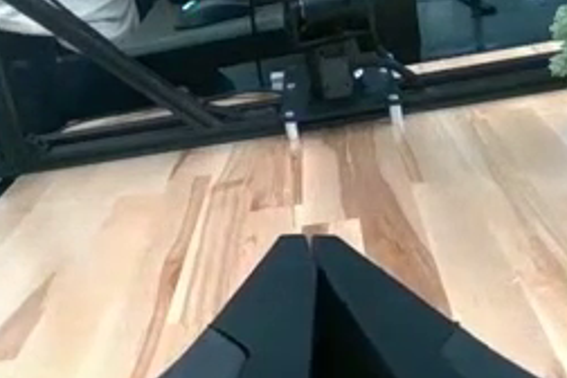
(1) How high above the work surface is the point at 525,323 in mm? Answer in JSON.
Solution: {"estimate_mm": 0}
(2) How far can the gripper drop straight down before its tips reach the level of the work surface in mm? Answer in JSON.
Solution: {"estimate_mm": 200}
